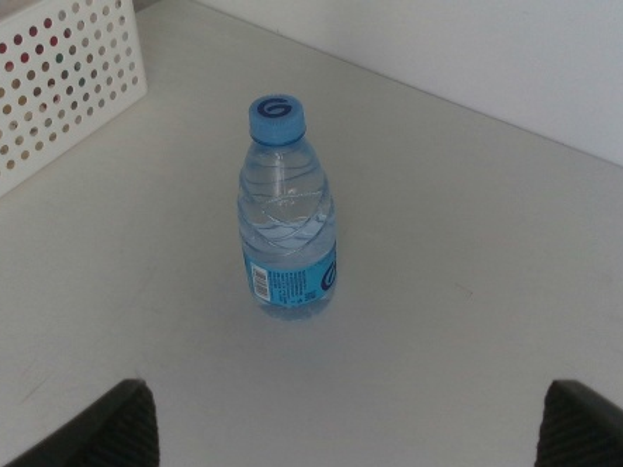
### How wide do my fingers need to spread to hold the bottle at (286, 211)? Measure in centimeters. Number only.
5.9

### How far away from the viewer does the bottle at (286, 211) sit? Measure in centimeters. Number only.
37.9

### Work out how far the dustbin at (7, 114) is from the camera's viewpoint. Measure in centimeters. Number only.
52.2

